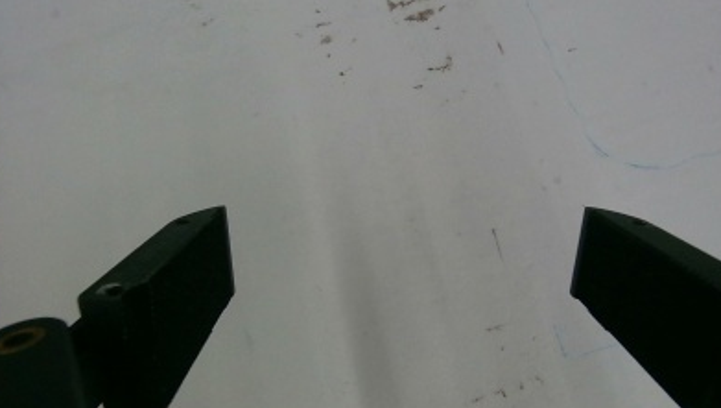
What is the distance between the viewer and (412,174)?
0.665ft

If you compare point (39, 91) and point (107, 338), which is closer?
point (107, 338)

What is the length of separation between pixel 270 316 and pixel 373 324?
0.05 metres

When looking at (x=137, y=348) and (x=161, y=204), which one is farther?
(x=161, y=204)

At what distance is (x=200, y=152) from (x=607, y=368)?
221mm

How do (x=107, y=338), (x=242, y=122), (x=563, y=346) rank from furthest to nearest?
(x=242, y=122) > (x=563, y=346) > (x=107, y=338)

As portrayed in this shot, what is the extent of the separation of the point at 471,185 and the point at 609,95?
0.09 metres

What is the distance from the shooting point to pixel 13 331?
5.9cm

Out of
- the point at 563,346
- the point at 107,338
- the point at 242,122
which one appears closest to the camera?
the point at 107,338

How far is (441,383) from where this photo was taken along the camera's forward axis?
0.18 metres

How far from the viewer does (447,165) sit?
8.01 inches

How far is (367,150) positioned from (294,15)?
0.09m

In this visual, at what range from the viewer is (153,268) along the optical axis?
0.227 feet

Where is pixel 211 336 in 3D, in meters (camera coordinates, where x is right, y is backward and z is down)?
(-0.069, -0.186, 0.061)

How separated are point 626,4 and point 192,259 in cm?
26.5

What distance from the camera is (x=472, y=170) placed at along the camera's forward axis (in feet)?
0.67

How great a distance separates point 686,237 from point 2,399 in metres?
0.25

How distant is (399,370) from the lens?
0.18 m

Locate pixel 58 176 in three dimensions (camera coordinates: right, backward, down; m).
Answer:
(-0.155, -0.206, -0.014)

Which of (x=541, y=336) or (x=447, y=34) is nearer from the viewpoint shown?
(x=541, y=336)

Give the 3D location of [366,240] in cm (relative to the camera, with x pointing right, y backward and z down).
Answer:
(0.3, -19.5, 1.8)

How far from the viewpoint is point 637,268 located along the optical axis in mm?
78

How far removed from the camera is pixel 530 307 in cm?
18.7
